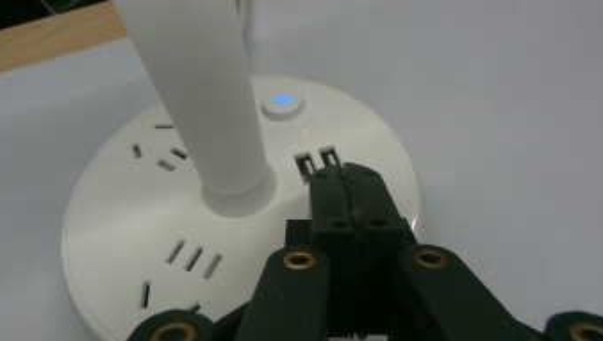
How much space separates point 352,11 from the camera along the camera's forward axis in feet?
0.792

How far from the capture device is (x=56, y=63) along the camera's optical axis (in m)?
0.229

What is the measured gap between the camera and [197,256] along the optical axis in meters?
0.112

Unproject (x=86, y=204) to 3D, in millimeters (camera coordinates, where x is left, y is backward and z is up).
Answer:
(70, -126, -11)

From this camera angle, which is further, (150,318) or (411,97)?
(411,97)

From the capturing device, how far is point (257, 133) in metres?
0.108

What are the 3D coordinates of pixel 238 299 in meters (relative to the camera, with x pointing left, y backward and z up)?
(0.017, -0.102, -0.034)

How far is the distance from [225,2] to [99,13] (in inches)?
10.92

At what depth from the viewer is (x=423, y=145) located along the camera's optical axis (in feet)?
0.559

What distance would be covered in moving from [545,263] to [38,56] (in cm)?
32.0

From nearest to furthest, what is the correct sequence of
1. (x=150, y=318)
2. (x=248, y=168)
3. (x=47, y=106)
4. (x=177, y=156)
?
(x=150, y=318) < (x=248, y=168) < (x=177, y=156) < (x=47, y=106)

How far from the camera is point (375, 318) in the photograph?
78mm

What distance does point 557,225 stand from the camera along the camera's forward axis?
5.59 inches

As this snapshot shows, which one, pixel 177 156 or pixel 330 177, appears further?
pixel 177 156

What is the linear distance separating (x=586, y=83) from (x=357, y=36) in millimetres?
118

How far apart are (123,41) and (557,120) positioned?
238 mm

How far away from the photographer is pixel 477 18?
22.8cm

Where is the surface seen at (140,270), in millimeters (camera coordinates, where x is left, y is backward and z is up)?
(46, -110, -29)

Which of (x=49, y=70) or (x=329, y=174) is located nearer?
(x=329, y=174)

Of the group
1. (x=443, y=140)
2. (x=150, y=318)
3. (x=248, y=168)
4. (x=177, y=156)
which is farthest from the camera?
(x=443, y=140)

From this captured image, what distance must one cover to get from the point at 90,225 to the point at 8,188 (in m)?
0.082

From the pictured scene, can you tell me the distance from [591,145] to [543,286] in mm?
75

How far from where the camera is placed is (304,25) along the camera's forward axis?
236 millimetres
